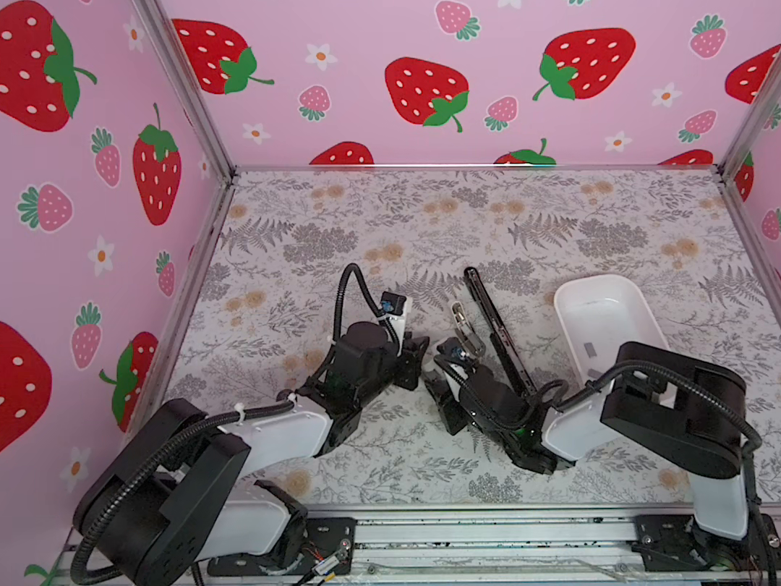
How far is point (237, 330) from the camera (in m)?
0.98
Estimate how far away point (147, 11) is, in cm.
93.1
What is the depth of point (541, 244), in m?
1.10
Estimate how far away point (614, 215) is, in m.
1.15
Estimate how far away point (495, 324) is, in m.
0.96
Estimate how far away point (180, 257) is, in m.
1.11
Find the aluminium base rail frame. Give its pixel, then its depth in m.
(574, 557), 0.747 m
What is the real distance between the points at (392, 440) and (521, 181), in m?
0.63
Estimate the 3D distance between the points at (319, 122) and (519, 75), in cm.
45.1
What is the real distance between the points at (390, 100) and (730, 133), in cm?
77.5
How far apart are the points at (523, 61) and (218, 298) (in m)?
0.76
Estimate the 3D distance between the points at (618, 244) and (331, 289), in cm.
59.5
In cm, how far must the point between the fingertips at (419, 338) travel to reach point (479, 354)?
12.0
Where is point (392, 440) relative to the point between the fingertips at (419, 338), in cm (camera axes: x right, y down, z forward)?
-4.1, 15.5, -5.0
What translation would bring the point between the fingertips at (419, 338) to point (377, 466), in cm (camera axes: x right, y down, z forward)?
-6.3, 18.4, -7.4
